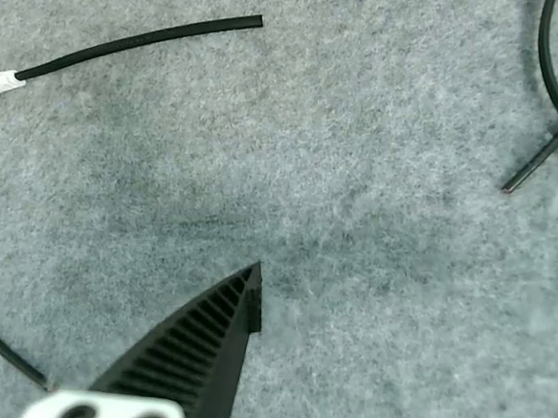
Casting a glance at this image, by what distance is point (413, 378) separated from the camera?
0.493ft

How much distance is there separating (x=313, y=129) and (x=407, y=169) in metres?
0.04

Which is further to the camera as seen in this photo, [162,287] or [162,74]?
[162,74]

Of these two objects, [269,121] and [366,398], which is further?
[269,121]

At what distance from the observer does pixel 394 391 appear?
15.1 centimetres

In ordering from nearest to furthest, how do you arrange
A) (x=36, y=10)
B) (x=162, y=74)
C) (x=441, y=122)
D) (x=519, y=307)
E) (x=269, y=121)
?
1. (x=519, y=307)
2. (x=441, y=122)
3. (x=269, y=121)
4. (x=162, y=74)
5. (x=36, y=10)

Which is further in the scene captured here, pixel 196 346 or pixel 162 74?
pixel 162 74

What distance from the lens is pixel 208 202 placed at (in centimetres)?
18.8

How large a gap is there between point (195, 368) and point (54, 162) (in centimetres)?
16.7

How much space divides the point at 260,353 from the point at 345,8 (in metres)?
0.15

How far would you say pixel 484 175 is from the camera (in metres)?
0.16

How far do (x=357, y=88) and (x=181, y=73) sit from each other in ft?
0.28

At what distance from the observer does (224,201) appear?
0.19 meters

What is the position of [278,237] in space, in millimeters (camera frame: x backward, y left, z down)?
(-176, 0, 12)

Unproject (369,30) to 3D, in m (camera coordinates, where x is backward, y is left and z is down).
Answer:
(-0.183, -0.038, -0.075)

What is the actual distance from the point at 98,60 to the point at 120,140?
0.05 metres

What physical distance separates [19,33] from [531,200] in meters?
0.27

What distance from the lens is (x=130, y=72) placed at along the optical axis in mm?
214

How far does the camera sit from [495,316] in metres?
0.15

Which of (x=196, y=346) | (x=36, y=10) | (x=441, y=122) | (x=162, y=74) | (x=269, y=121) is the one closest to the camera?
(x=196, y=346)

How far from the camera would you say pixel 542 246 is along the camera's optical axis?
0.15m

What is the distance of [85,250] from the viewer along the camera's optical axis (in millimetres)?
201

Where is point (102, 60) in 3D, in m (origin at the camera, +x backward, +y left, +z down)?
(-0.220, 0.089, -0.075)
